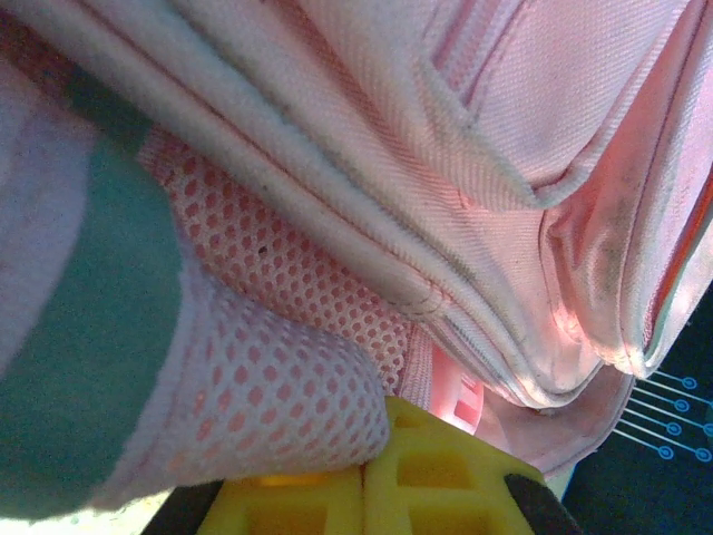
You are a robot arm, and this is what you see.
Q: How far away from the viewer does the spot at pixel (x=653, y=440) sit? Answer in a sentence.
A: Relative to the camera, the spot at pixel (x=653, y=440) sits at a depth of 24.5 in.
Q: Give me the range from the camera to the spot at pixel (x=198, y=235). Answer in a sentence.
A: The distance from the camera to the spot at pixel (x=198, y=235) is 2.7 in.
Q: When you look at this picture and think about how far things are from the camera, which would you say is nearer, the spot at pixel (x=217, y=321) or the spot at pixel (x=647, y=469)? Answer in a sentence.
A: The spot at pixel (x=217, y=321) and the spot at pixel (x=647, y=469) differ in depth, and the closer of them is the spot at pixel (x=217, y=321).
Q: Between the spot at pixel (x=403, y=291) and the spot at pixel (x=664, y=404), which is at greater depth? Answer in a sentence.
A: Of the pair the spot at pixel (x=403, y=291) and the spot at pixel (x=664, y=404), the one farther out is the spot at pixel (x=664, y=404).
Q: How far off is the spot at pixel (x=386, y=465) from whoever took this picture? Answer in a sentence.
A: The spot at pixel (x=386, y=465) appears at a camera distance of 2.6 in.
